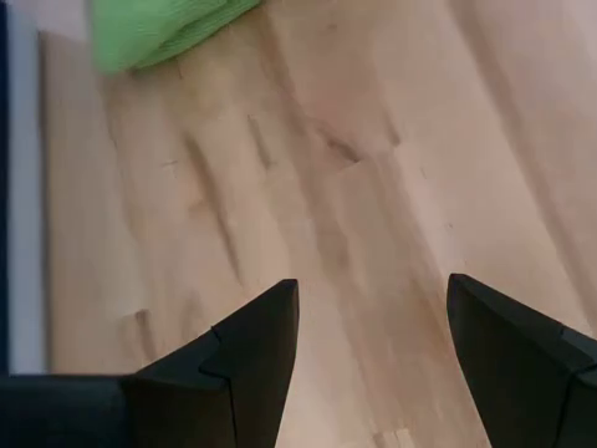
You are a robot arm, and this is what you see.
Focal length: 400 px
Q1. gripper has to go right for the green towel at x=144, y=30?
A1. Nope.

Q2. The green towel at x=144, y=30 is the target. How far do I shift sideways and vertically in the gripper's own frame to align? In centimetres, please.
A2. Left: 11.9 cm, then up: 8.3 cm.

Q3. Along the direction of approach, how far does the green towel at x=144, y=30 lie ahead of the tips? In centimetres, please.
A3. Around 14.7 cm.

